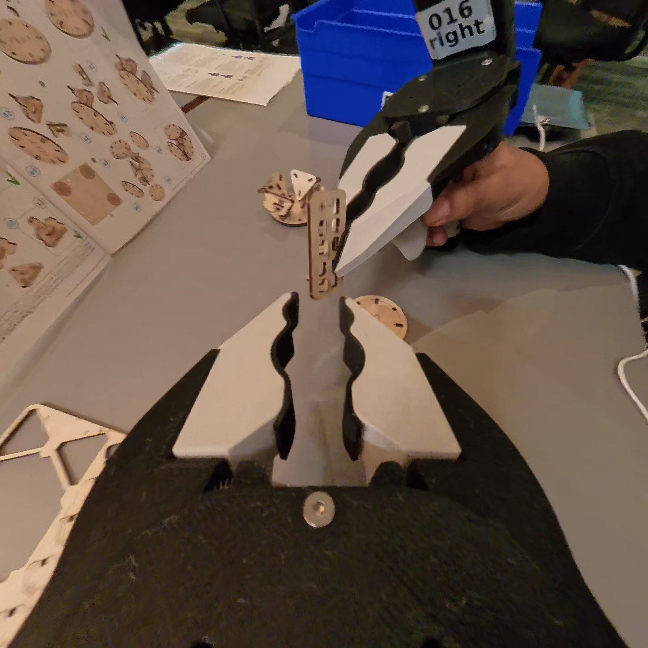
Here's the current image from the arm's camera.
Q: What distance separates the spot at (593, 377) from the camera? Roughly is fine.
A: about 20 cm
Q: Of the spot at (46, 563) and the spot at (469, 281), which has the smaller depth?
A: the spot at (46, 563)
Q: Tell me the distance between the camera and the spot at (307, 399). Roughly is fine.
A: about 19 cm
